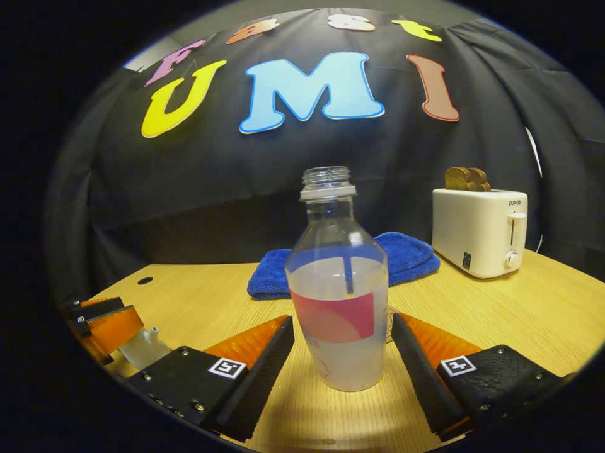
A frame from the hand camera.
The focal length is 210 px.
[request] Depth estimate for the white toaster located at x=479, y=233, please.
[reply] 21.7 cm
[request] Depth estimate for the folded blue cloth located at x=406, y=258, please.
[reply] 31.4 cm
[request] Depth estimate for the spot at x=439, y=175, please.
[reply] 42.4 cm
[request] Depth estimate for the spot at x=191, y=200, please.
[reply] 47.7 cm
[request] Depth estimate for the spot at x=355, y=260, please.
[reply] 9.1 cm
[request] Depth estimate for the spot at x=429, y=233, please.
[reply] 45.5 cm
